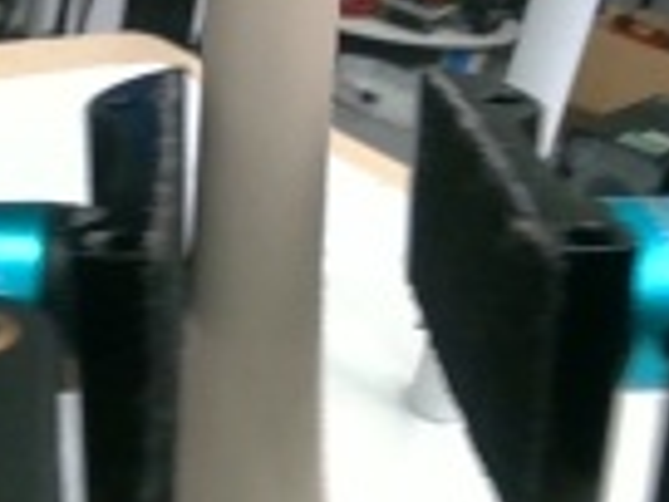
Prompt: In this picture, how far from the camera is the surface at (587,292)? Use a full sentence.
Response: The distance between the lens and the surface at (587,292) is 7.8 cm.

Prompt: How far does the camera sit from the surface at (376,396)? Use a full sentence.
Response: From the look of it, the surface at (376,396) is 38.2 cm from the camera.

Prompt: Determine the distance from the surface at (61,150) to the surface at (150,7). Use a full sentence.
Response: The actual distance between the surface at (61,150) and the surface at (150,7) is close to 109.8 cm.

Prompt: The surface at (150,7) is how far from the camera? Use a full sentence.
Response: From the look of it, the surface at (150,7) is 157.2 cm from the camera.

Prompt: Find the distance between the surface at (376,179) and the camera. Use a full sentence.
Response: The distance from the camera to the surface at (376,179) is 58.6 cm.

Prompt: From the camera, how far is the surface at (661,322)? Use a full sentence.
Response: The range from the camera to the surface at (661,322) is 8.1 cm.

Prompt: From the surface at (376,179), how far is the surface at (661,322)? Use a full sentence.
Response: Between the surface at (376,179) and the surface at (661,322), the distance is 50.7 cm.

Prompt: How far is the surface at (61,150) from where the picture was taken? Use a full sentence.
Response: From the look of it, the surface at (61,150) is 53.0 cm from the camera.

